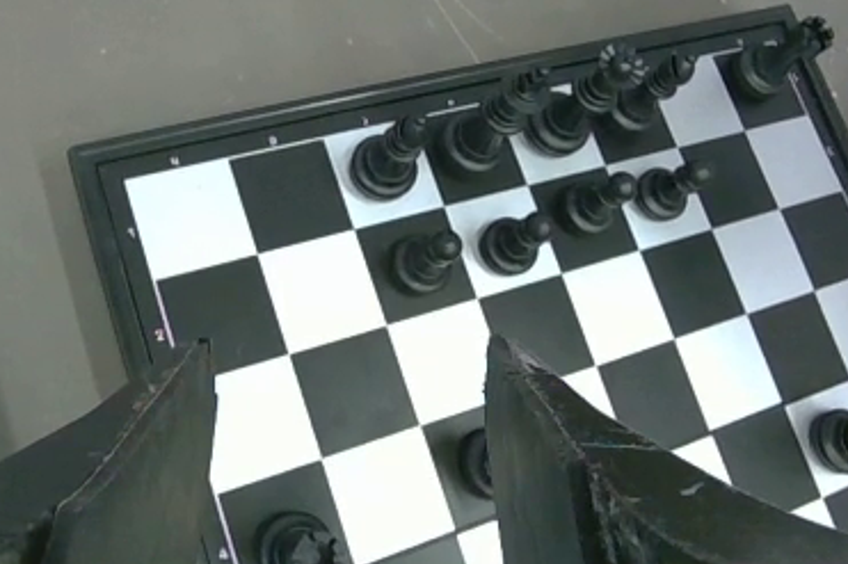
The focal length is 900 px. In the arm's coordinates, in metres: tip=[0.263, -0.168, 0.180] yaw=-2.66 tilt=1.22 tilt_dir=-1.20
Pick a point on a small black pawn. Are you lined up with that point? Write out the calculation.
Small black pawn: pixel (508, 245)
Going straight down, the gripper lands at: (230, 454)
Gap right in the image ≈ 0.094 m
Gap up in the image ≈ 0.074 m
Image right, in the arm's axes = (cos(yaw), sin(yaw)) = (cos(-2.66), sin(-2.66)) = (-0.886, -0.463)
Image up, in the arm's axes = (-sin(yaw), cos(yaw)) = (0.463, -0.886)
Move = gap right × image right + gap up × image up = 0.094 × (-0.886, -0.463) + 0.074 × (0.463, -0.886) = (-0.049, -0.109) m
Goal = tip + move = (0.263, -0.168) + (-0.049, -0.109) = (0.214, -0.277) m
Length of the move = √((-0.049)² + (-0.109)²) = 0.120 m
Lined up (within 0.02 m)? 0.120 ≥ 0.02, so no
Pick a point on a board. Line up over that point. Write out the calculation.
Board: pixel (723, 325)
Going straight down, the gripper lands at: (230, 454)
Gap right in the image ≈ 0.187 m
Gap up in the image ≈ 0.053 m
Image right, in the arm's axes = (cos(yaw), sin(yaw)) = (cos(-2.66), sin(-2.66)) = (-0.886, -0.463)
Image up, in the arm's axes = (-sin(yaw), cos(yaw)) = (0.463, -0.886)
Move = gap right × image right + gap up × image up = 0.187 × (-0.886, -0.463) + 0.053 × (0.463, -0.886) = (-0.141, -0.134) m
Goal = tip + move = (0.263, -0.168) + (-0.141, -0.134) = (0.122, -0.302) m
Length of the move = √((-0.141)² + (-0.134)²) = 0.195 m
Lined up already (within 0.02 m)? 0.195 ≥ 0.02, so no
